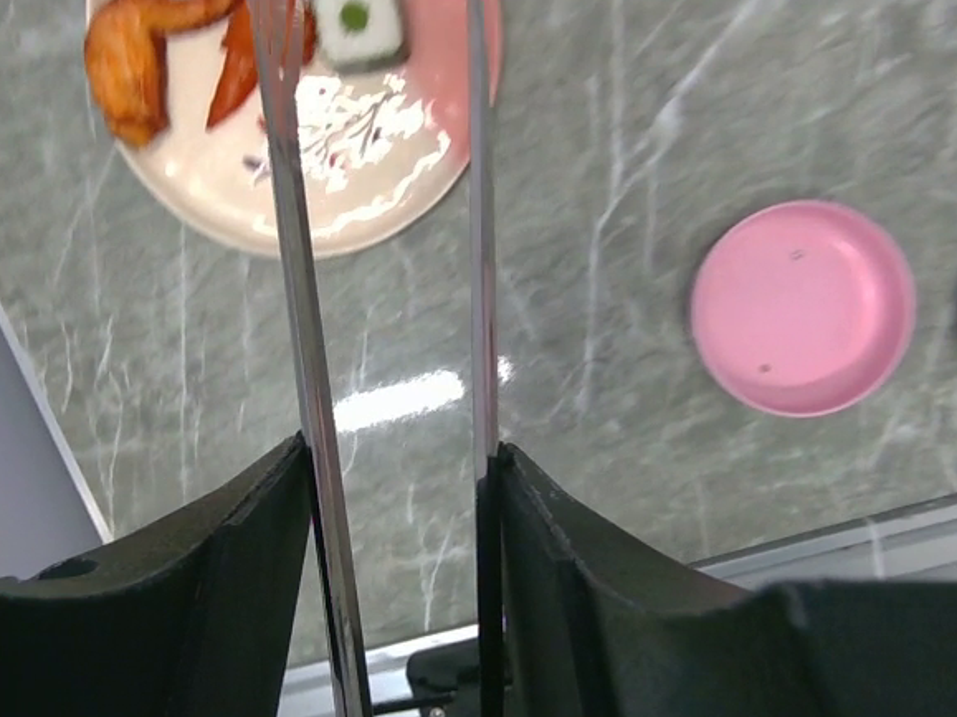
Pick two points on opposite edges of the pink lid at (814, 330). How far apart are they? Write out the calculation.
Physical size ≈ 11.2 cm
Edges: (756, 213), (851, 404)
Apparent size = sqrt((851 - 756)^2 + (404 - 213)^2) = 213 px
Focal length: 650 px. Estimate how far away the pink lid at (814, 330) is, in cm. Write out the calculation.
Depth = focal length * physical size / apparent size = 650 * 11.2 / 213 = 34.2 cm
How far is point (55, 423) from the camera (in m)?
0.397
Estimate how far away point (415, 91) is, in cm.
33.3
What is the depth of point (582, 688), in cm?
6.2
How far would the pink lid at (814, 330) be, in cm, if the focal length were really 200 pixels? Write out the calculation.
Depth = focal length * physical size / apparent size = 200 * 11.2 / 213 = 10.5 cm
